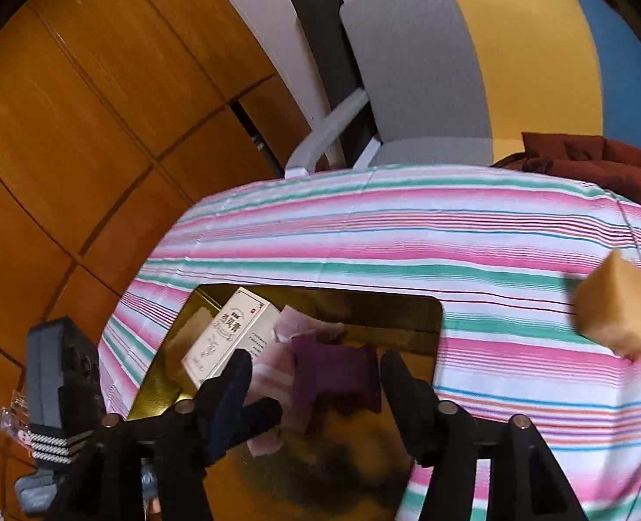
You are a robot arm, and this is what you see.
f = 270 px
distance from camera to the spot at 237,496 (cm): 15.1
camera proximity the spot at 287,497 vs the spot at 182,150: spot at 287,497
Euclidean the spot at 287,497–the spot at 312,342 (cm): 12.7
the spot at 291,197 or the spot at 312,342 nearer camera: spot at 312,342
